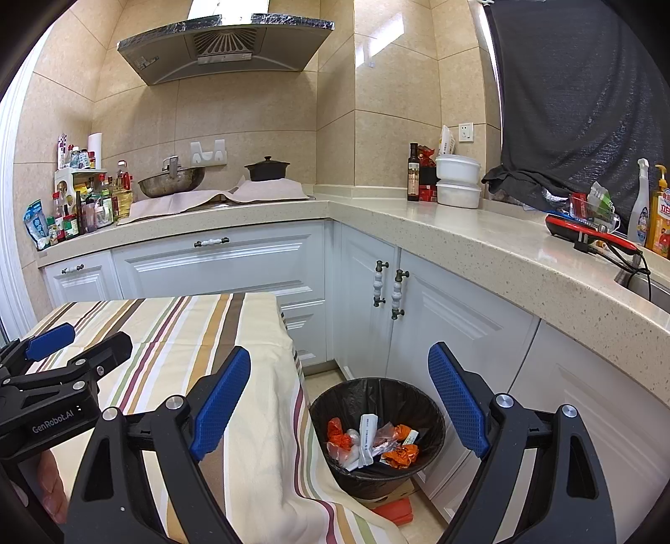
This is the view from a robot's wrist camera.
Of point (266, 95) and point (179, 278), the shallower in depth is point (179, 278).
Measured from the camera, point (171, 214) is 69.2 cm away.
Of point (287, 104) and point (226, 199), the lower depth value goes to point (226, 199).
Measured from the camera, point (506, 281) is 27.7 cm away.
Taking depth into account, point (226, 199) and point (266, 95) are 76.3 cm apart.
